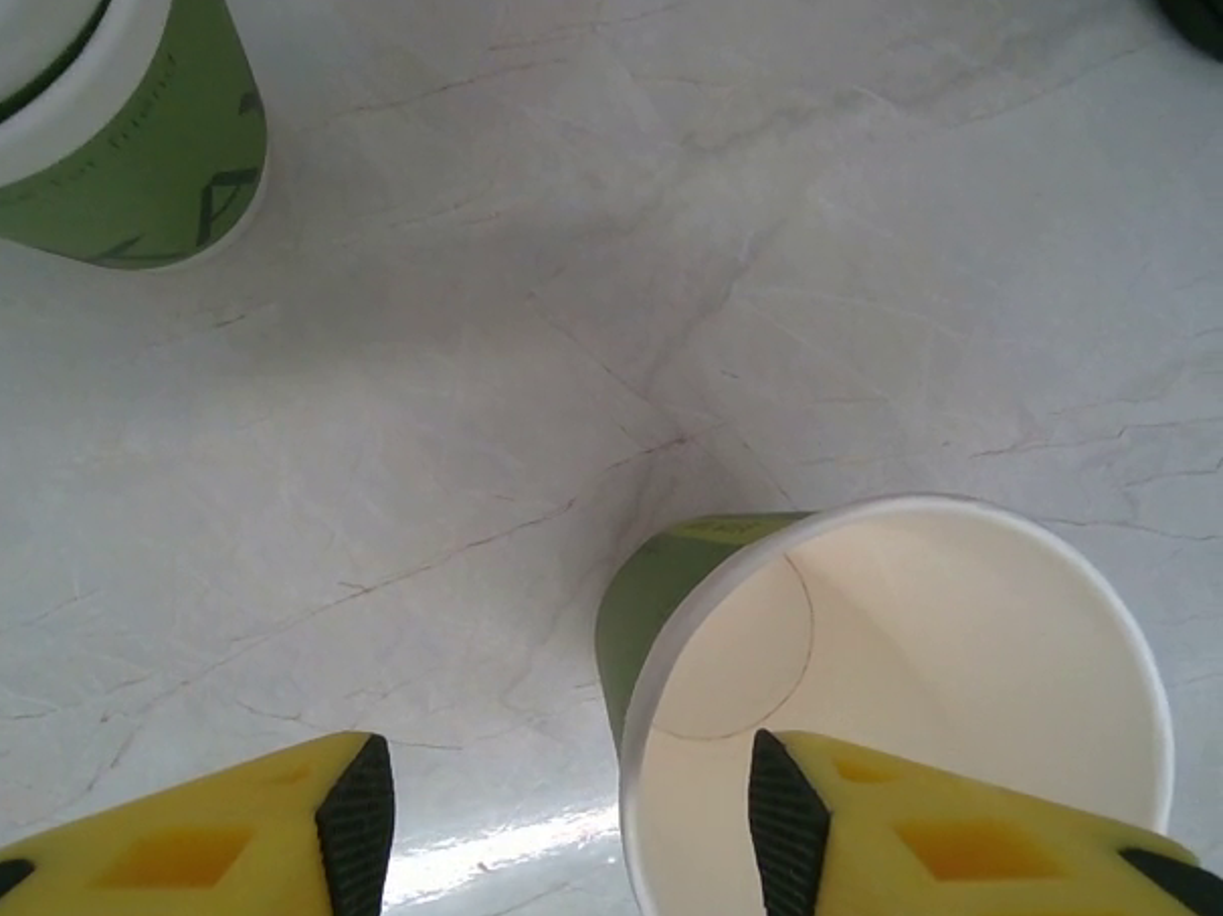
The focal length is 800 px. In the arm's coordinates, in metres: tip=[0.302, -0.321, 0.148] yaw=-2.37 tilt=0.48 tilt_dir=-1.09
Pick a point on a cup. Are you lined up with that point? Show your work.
Cup: at (932, 631)
Going straight down, the gripper lands at: (499, 605)
Error right in the picture ≈ 0.090 m
Error up in the picture ≈ 0.001 m
Picture right, in the arm's axes = (cos(yaw), sin(yaw)) = (cos(-2.37), sin(-2.37)) = (-0.717, -0.697)
Picture up, in the arm's axes = (-sin(yaw), cos(yaw)) = (0.697, -0.717)
Move = error right × picture right + error up × picture up = 0.090 × (-0.717, -0.697) + 0.001 × (0.697, -0.717) = (-0.064, -0.063) m
Goal = tip + move = (0.302, -0.321) + (-0.064, -0.063) = (0.238, -0.384) m
Length of the move = √((-0.064)² + (-0.063)²) = 0.090 m
Lined up (within 0.02 m)? 0.090 ≥ 0.02, so no
